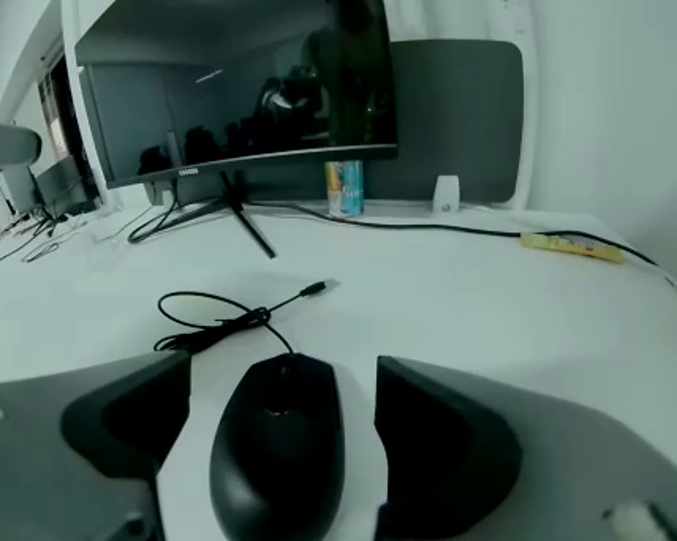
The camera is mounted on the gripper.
**Question:** Could you estimate how far pixel (252, 337) is from the camera?
[A] 7.2 inches
[B] 4.8 inches
[C] 2.2 inches
[D] 3.3 inches
**Answer:** [A] 7.2 inches

**Question:** Identify the one closer to the camera: pixel (318, 266) or pixel (418, 133).
[A] pixel (418, 133)
[B] pixel (318, 266)
**Answer:** [B] pixel (318, 266)

**Question:** Camera-to-pixel (211, 369) range?
[A] 10.5 inches
[B] 17.7 inches
[C] 6.2 inches
**Answer:** [C] 6.2 inches

**Question:** Work out how far pixel (478, 124) is from the camera's viewpoint.
[A] 7.0 inches
[B] 11.5 inches
**Answer:** [B] 11.5 inches

**Question:** What's the distance from my viewpoint to pixel (268, 57)?
[A] 4.0 inches
[B] 30.4 inches
[C] 15.5 inches
[D] 7.9 inches
**Answer:** [D] 7.9 inches

**Question:** Please tell me the depth of pixel (177, 73) as seen from the camera.
[A] 8.5 inches
[B] 15.0 inches
[C] 26.4 inches
**Answer:** [A] 8.5 inches

**Question:** Using depth, how far is pixel (418, 133) from pixel (478, 124)?
[A] 3.5 inches
[B] 10.0 inches
[C] 2.1 inches
[D] 5.9 inches
**Answer:** [A] 3.5 inches

